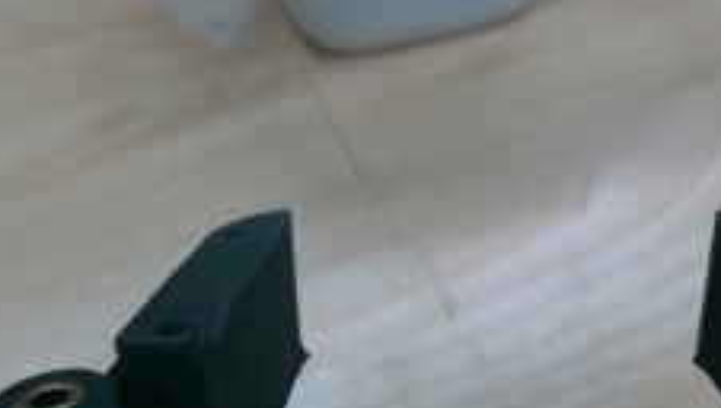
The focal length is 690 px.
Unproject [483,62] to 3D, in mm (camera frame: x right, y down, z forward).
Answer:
(47, -54, 263)

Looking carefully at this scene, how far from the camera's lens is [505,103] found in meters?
0.25

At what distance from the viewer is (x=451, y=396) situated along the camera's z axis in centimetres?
18.0

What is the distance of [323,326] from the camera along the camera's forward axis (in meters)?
0.20

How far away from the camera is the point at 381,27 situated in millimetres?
265

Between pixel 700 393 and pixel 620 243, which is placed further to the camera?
pixel 620 243

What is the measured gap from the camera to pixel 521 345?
0.615 feet

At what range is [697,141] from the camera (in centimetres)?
22.9

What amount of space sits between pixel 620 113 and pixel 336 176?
0.10 m

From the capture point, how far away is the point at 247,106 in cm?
25.7

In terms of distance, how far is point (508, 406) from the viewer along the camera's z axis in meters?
0.18

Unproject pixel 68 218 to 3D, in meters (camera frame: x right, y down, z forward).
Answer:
(-0.091, 0.005, 0.232)

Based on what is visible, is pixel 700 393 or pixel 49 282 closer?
pixel 700 393

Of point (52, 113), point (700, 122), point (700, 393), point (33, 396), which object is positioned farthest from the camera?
point (52, 113)

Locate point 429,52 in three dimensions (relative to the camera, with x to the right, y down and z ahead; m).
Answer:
(0.027, -0.058, 0.269)

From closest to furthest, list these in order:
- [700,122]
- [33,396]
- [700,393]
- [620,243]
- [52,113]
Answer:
1. [33,396]
2. [700,393]
3. [620,243]
4. [700,122]
5. [52,113]

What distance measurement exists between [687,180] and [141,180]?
7.08 inches

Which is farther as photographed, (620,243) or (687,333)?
(620,243)

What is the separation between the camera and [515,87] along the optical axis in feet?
0.83

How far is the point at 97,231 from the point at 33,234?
2.0 centimetres

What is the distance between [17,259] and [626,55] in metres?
0.22

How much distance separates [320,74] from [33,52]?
112 millimetres

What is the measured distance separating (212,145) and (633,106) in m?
0.15
